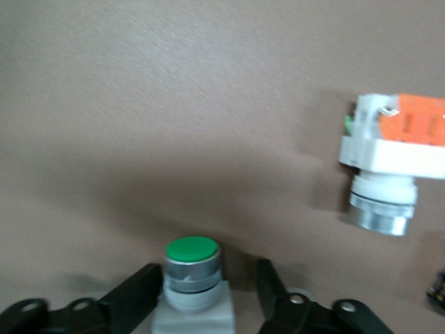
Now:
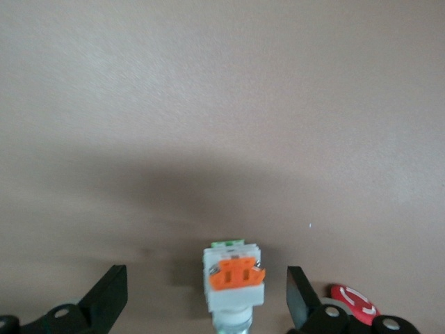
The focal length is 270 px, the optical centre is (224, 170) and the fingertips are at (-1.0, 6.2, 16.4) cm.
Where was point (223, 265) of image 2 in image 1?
[403, 104]
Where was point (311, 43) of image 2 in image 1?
out of view
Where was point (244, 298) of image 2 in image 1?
[420, 162]
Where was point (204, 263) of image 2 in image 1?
[361, 110]
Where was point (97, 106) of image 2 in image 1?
out of view
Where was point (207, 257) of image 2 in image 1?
[368, 100]
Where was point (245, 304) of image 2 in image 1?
[417, 172]
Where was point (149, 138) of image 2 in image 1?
out of view
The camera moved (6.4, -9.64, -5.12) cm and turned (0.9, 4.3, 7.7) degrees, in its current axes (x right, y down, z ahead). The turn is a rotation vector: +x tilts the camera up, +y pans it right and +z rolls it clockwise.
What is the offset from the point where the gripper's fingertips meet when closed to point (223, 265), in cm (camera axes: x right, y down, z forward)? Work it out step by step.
Match in image 1: (403, 104)
Lens distortion: small
Without the rotation = (403, 104) rotated by (-0.9, -4.3, -7.7) degrees = (365, 90)
Shift in y = 90 - 265 = -175 px
Pixels from centre = 90 - 170 = -80 px
Depth = (focal length * move down - pixels from centre * move ahead) / shift = (270 * (-9.64) - (-80) * (-5.12)) / (-175) = (-2602.8 - 409.6) / (-175) = -3012.4 / (-175) = 17.2 cm
Right of the camera = (x - centre x) * depth / focal length = (223 - 224) * 17.2 / 270 = -0.1 cm
Down from the camera = (y - centre y) * depth / focal length = (265 - 170) * 17.2 / 270 = 6.1 cm
From the fingertips = (right, down, depth) - fingertips = (-0.1, 6.1, 17.2) - (-1.0, 6.2, 16.4) = (0.9, -0.1, 0.8) cm
Would the fingertips close on that exact spot? maybe
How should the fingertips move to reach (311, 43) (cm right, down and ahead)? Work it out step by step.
Match in image 1: out of view, so can't triangulate
Depth ≈ 18.5 cm
Right of the camera = (x - centre x) * depth / focal length = (311 - 224) * 18.5 / 270 = 6.0 cm
Down from the camera = (y - centre y) * depth / focal length = (43 - 170) * 18.5 / 270 = -8.7 cm
From the fingertips = (right, down, depth) - fingertips = (6.0, -8.7, 18.5) - (-1.0, 6.2, 16.4) = (7.0, -14.9, 2.1) cm
Would the fingertips close on that exact spot? no
